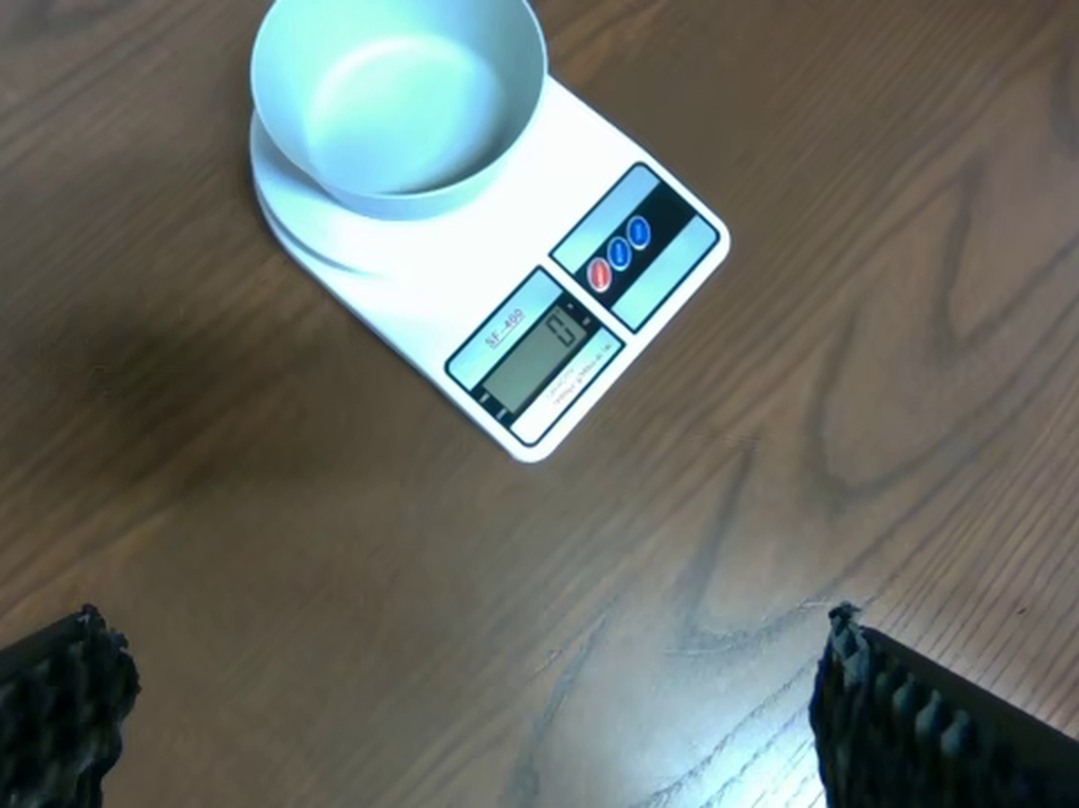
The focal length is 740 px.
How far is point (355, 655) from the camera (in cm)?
32.6
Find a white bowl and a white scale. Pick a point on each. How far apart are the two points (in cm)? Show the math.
White bowl: pixel (398, 82), depth ~ 34.4 cm
White scale: pixel (520, 292), depth ~ 34.1 cm
Difference across the image ~ 11.5 cm
Depth difference = 34.4 - 34.1 = 0.3 cm
Straight-line distance = sqrt(difference across the image**2 + depth difference**2) = sqrt(11.5**2 + 0.3**2) = 11.5 cm
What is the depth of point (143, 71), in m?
0.392
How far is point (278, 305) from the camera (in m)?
0.363
